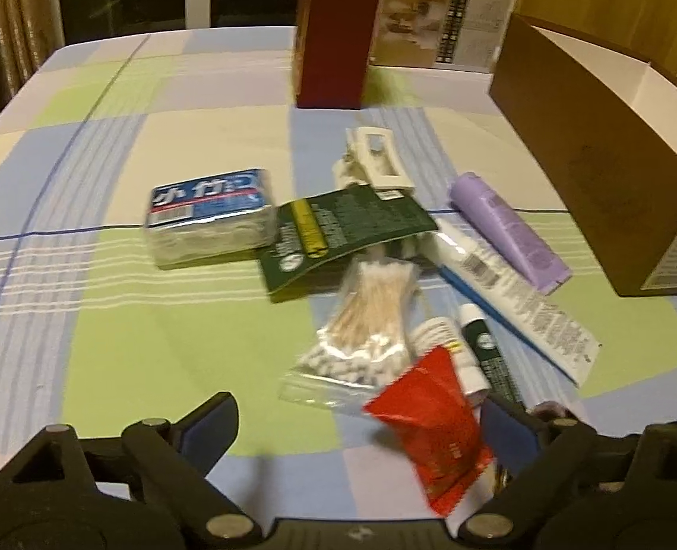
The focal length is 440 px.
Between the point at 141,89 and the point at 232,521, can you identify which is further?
the point at 141,89

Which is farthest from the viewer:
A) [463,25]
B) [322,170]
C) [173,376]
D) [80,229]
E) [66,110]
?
[463,25]

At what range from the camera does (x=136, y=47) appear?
526mm

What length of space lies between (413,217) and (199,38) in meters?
0.486

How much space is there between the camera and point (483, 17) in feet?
1.614

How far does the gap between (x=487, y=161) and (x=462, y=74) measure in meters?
0.223

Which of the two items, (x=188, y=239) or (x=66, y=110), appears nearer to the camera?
(x=188, y=239)

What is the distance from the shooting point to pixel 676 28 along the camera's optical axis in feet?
2.139

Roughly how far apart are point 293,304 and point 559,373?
0.548 feet

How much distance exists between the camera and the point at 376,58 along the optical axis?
0.516 m

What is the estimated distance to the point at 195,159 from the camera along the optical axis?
35.0 cm

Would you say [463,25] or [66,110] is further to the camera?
[463,25]

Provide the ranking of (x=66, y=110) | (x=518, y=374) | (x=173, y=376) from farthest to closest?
(x=66, y=110), (x=518, y=374), (x=173, y=376)

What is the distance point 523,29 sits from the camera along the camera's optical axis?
0.405 metres

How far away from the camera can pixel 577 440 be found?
0.270 feet

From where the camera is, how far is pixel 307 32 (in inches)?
14.29

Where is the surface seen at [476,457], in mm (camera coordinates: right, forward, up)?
(61, 179, -81)

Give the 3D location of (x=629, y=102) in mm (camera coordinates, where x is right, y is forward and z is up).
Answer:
(422, 511, 260)

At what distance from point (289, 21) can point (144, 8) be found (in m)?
0.616

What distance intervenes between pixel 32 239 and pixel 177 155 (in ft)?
0.466

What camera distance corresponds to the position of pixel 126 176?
1.079 feet

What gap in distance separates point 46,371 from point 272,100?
1.108 feet

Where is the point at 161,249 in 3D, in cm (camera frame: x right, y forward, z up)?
(-11.0, 25.9, 1.7)
